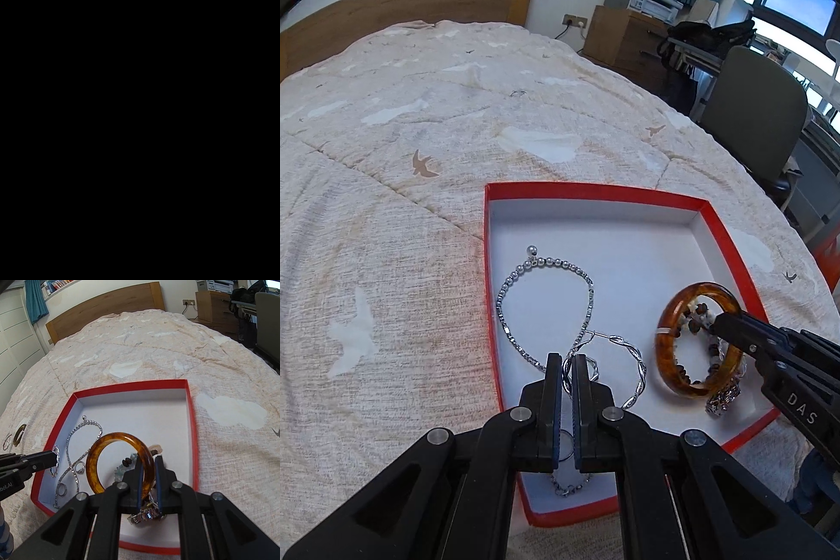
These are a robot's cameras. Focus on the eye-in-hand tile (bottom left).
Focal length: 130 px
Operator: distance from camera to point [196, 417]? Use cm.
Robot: 16
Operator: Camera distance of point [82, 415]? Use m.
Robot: 0.24
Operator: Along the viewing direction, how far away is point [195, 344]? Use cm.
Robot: 33
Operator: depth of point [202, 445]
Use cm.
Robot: 14
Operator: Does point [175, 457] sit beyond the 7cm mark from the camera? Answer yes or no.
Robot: Yes.
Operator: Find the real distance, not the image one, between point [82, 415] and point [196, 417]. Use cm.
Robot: 20
